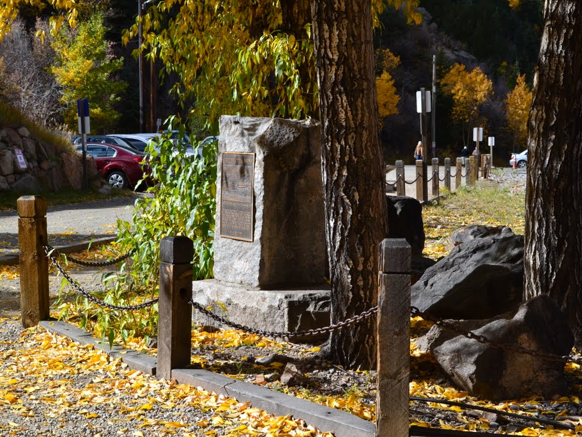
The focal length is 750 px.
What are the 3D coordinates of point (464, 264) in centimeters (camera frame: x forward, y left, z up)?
(669, -155, -41)

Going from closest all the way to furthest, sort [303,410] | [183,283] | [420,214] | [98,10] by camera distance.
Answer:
[303,410] → [183,283] → [420,214] → [98,10]

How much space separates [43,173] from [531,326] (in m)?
18.0

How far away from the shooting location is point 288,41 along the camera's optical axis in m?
7.92

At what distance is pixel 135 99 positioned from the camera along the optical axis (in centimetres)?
4349

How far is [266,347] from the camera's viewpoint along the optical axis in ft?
19.7

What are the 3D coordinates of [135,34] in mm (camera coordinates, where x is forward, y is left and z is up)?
(10919, 2273, 2683)

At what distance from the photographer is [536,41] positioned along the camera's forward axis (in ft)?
240

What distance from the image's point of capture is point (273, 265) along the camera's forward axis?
21.1 ft

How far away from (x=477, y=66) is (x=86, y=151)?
49192 mm

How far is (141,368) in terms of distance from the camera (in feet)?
17.5

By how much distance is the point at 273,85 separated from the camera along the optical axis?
2027 centimetres

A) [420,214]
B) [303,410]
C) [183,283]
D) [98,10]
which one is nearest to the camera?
[303,410]

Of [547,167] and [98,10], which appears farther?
[98,10]

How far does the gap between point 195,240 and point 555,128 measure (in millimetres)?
3697

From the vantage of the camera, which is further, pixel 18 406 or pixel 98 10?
pixel 98 10

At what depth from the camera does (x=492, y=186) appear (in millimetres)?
23986

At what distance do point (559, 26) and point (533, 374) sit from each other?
8.44 feet

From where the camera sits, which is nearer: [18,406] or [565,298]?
[18,406]

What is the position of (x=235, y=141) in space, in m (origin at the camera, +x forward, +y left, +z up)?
(6.59, 0.49, 0.68)

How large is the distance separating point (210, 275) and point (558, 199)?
3.45m

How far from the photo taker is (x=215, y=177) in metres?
7.50

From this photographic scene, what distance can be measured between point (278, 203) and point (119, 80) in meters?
36.0
